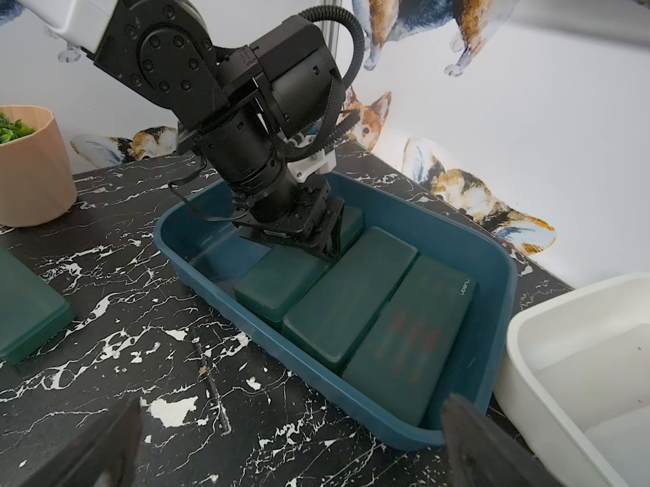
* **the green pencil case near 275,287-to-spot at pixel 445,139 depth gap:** 247 mm.
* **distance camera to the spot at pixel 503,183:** 505 mm.
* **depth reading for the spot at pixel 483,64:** 477 mm.
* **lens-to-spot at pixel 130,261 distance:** 374 mm.
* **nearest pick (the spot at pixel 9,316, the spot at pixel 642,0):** The spot at pixel 9,316.
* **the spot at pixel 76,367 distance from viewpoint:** 275 mm.
